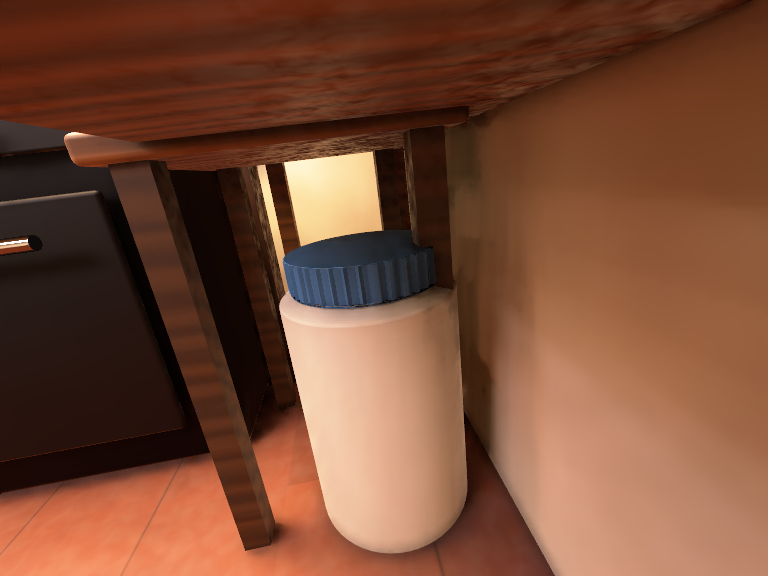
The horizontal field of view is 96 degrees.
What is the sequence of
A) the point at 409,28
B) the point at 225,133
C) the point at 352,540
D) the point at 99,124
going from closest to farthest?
1. the point at 409,28
2. the point at 99,124
3. the point at 225,133
4. the point at 352,540

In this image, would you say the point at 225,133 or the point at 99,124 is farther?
the point at 225,133

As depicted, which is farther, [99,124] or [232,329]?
[232,329]

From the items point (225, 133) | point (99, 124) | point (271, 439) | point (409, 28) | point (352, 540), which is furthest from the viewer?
point (271, 439)

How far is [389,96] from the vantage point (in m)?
0.350

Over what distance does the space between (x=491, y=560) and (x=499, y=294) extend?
0.470 m

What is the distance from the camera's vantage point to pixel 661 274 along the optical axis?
0.293 m

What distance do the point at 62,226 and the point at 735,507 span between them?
1.043 m

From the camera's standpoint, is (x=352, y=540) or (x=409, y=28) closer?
(x=409, y=28)

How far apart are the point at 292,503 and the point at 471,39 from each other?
878 millimetres

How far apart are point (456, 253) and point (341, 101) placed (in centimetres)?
54.1

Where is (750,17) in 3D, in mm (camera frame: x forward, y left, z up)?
(207, -219, 162)

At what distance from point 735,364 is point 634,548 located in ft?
0.875

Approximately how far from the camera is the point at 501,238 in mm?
580

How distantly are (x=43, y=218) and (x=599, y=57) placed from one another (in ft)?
3.079

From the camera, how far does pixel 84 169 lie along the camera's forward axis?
27.25 inches

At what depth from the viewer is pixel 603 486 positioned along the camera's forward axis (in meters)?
0.415

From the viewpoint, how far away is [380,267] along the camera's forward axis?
492 mm

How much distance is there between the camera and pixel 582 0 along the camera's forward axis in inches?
6.87

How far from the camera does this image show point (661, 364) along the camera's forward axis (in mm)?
308

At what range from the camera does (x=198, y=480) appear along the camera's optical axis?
2.828ft

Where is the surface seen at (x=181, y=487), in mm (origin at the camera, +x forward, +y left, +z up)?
(848, 494, -487)

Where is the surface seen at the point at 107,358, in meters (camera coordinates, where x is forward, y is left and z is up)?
(0.785, 0.625, -0.159)
